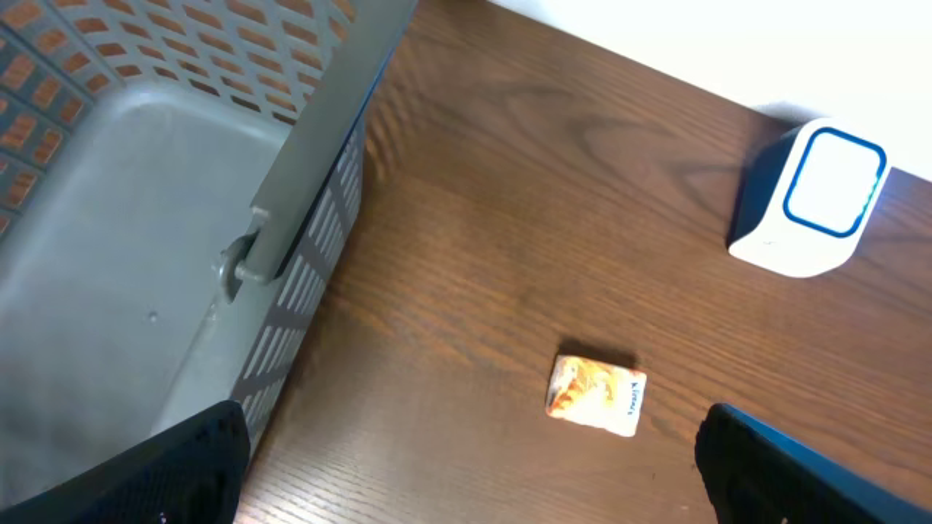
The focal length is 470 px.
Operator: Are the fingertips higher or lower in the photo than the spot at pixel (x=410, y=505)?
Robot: higher
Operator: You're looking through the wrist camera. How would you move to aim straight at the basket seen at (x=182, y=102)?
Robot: left 0.25m / up 0.02m
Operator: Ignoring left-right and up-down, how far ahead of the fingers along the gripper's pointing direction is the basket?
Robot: about 0.36m
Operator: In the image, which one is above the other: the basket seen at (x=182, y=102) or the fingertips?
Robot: the basket seen at (x=182, y=102)
